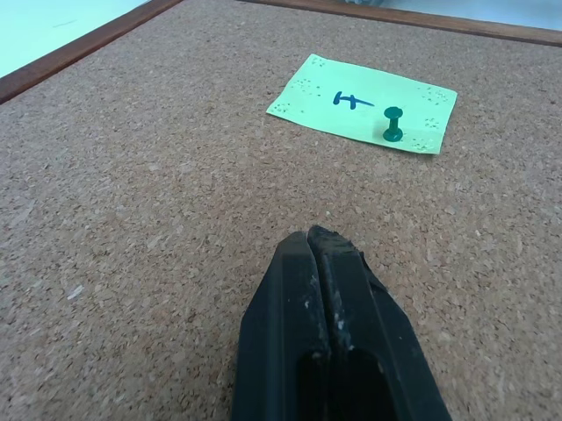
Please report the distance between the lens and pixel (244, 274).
10.1 cm
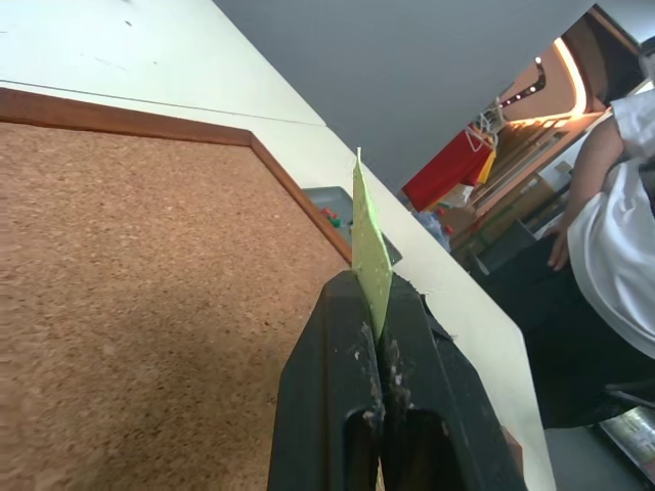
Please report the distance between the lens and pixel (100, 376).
11.1 cm
